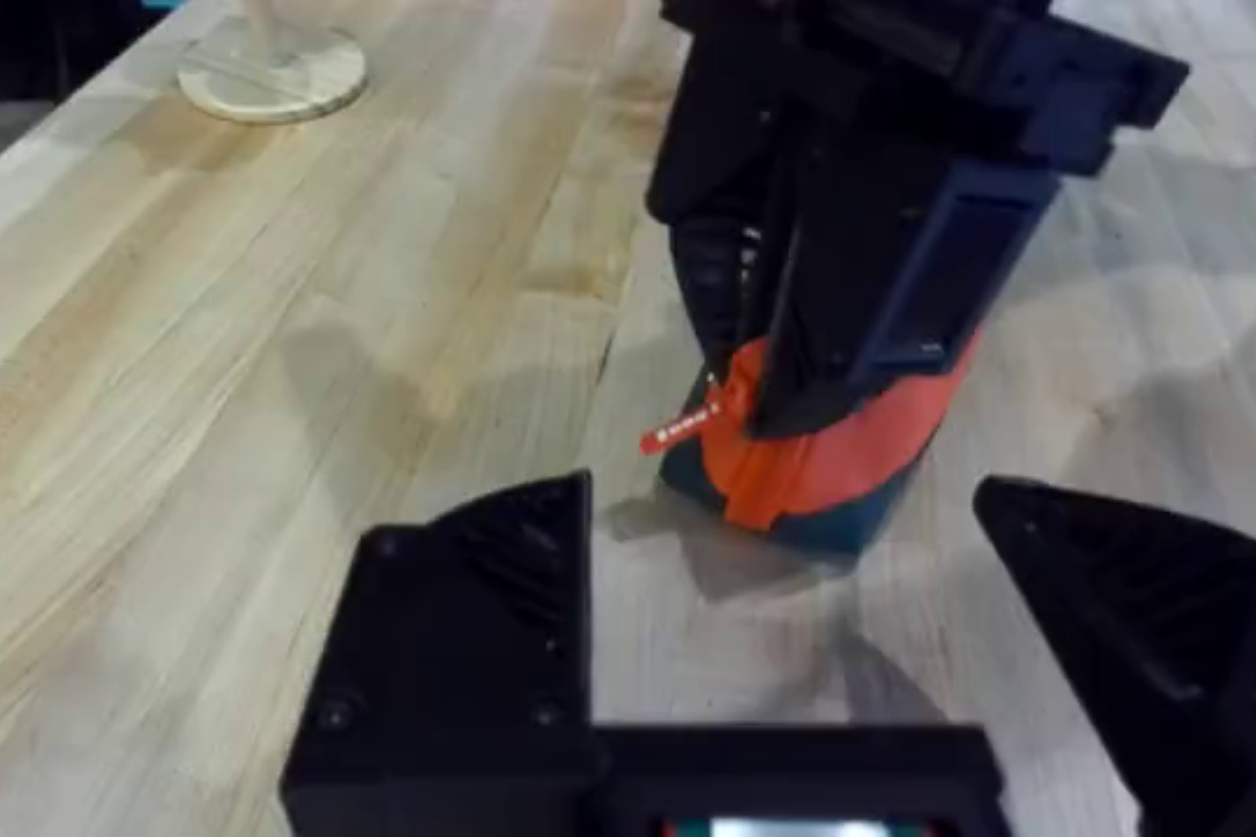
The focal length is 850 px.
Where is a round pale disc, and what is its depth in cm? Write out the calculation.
Location: (243, 89)
Edges: (183, 62), (360, 86)
Size in pixels = √((360 − 183)² + (86 − 62)²) = 179 px
Real size ≈ 10.0 cm
Distance = focal length × real size / size in pixels = 850 × 10.0 / 179 = 47.5 cm
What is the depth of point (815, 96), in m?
0.172
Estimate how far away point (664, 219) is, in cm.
24.0
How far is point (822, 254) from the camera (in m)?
0.191
